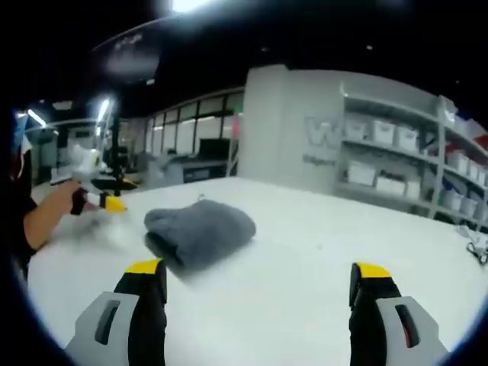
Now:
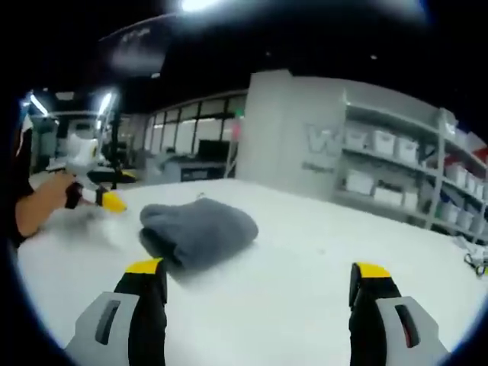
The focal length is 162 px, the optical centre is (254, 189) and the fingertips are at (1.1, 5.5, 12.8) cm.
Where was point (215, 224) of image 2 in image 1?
[214, 224]
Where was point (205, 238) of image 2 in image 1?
[204, 238]
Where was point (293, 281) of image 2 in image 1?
[290, 277]
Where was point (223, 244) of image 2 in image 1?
[222, 243]
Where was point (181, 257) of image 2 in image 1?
[182, 257]
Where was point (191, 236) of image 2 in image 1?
[192, 237]
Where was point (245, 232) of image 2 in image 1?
[243, 231]
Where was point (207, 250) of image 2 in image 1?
[204, 250]
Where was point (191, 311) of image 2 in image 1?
[192, 307]
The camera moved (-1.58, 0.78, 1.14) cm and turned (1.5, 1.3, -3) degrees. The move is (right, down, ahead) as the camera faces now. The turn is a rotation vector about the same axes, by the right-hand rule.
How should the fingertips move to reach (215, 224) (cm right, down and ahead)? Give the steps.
Same point in image 1: (214, 224)
Lens distortion: small
Without the rotation = (214, 224) rotated by (-1.5, -1.3, 3) degrees = (208, 226)
Parallax in x = 208 - 215 = -7 px, too small to triangulate
Depth by eye ~ 25.0 cm
Right of the camera ~ -6.2 cm
Down from the camera ~ 5.5 cm
Offset = (right, down, depth) - fingertips = (-6.2, 5.5, 25.0) - (1.1, 5.5, 12.8) = (-7.3, 0.0, 12.2) cm
Between the fingers? no
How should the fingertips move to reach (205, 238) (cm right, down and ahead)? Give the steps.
Same point in image 1: (204, 238)
Lens distortion: small
Without the rotation = (204, 238) rotated by (-1.5, -1.3, 3) degrees = (197, 240)
Parallax in x = 197 - 205 = -8 px, too small to triangulate
Depth by eye ~ 21.9 cm
Right of the camera ~ -7.0 cm
Down from the camera ~ 7.0 cm
Offset = (right, down, depth) - fingertips = (-7.0, 7.0, 21.9) - (1.1, 5.5, 12.8) = (-8.1, 1.5, 9.1) cm
Between the fingers? no
